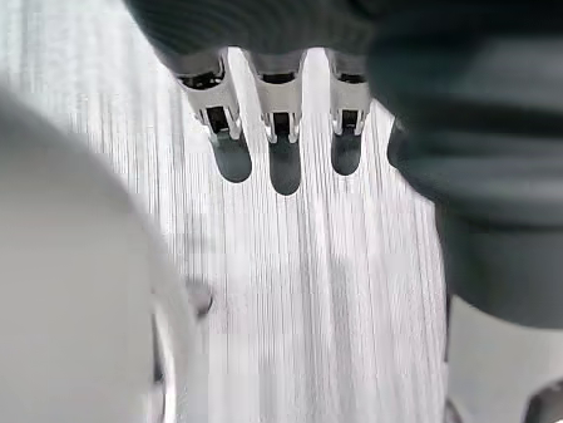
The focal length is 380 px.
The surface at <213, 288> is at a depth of 0.553 meters.
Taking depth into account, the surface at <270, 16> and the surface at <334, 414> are 0.601 meters apart.
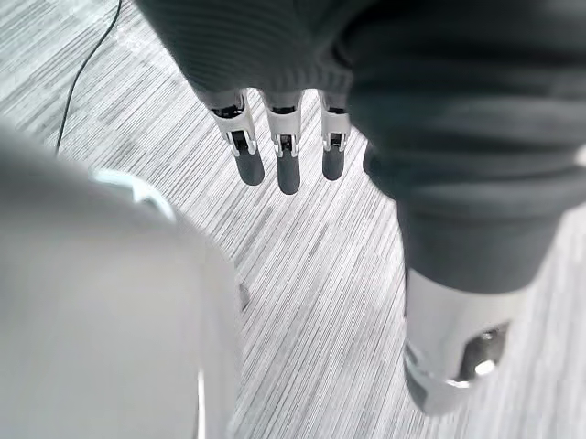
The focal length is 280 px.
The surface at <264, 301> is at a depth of 0.519 meters.
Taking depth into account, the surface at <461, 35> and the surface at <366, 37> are 0.015 meters apart.
